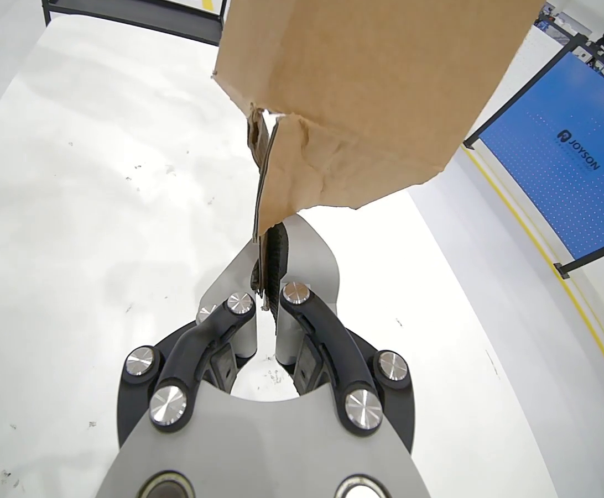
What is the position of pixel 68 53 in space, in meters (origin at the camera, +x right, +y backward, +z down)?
(-0.336, -0.314, -0.279)

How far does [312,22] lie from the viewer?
62 millimetres

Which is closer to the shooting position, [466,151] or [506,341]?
[506,341]

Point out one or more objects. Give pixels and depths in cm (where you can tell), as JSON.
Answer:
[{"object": "blue panel", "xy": [574, 162]}, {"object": "black metal rack", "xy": [120, 1], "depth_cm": 106.7}]

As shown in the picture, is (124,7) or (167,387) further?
(124,7)

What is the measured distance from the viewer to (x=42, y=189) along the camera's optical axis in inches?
8.69

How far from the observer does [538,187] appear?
2.258m

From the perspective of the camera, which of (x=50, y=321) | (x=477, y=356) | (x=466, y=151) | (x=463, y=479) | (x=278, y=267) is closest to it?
(x=278, y=267)

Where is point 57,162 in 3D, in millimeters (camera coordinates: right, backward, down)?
(-254, -239, -87)

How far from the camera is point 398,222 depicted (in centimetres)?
42.9

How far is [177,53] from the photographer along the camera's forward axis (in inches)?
16.36

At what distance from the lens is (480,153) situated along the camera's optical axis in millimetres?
2636

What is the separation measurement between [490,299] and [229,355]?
1.915 m

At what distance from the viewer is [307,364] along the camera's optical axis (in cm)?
8.0

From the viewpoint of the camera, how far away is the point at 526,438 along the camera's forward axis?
0.333m

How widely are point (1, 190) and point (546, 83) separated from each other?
3.247 m

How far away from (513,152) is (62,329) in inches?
123.70

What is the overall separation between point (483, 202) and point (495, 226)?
229mm
